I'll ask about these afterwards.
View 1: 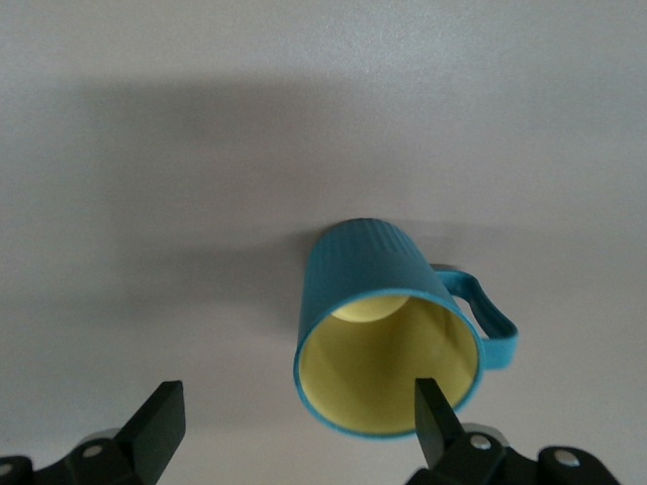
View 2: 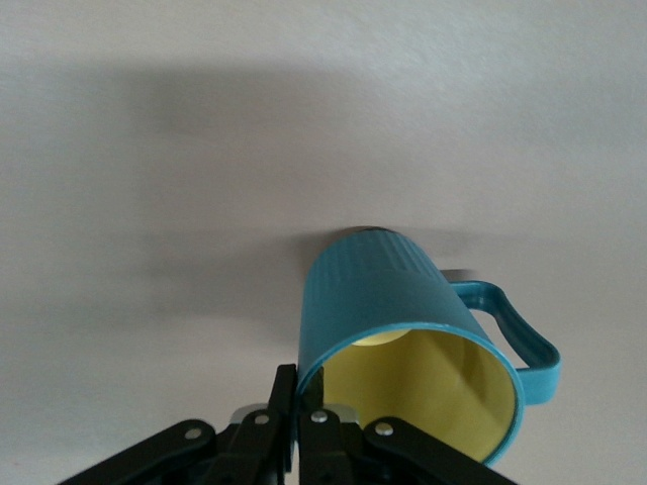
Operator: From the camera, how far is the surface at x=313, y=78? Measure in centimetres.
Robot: 18.4 cm
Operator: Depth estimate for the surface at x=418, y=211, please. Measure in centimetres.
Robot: 21.1 cm
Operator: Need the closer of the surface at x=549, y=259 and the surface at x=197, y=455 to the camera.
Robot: The surface at x=197, y=455
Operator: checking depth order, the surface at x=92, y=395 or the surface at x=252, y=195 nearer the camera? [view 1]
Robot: The surface at x=252, y=195
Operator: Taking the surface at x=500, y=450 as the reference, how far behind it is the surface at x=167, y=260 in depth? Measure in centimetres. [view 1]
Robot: 14.1 cm
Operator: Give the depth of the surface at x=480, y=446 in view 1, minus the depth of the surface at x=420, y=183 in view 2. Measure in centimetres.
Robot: -10.3 cm
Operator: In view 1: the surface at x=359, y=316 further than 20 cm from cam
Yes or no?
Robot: Yes
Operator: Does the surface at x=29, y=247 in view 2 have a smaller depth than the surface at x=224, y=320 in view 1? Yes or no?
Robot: Yes
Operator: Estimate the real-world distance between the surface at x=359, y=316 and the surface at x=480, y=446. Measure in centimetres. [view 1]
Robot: 15.5 cm
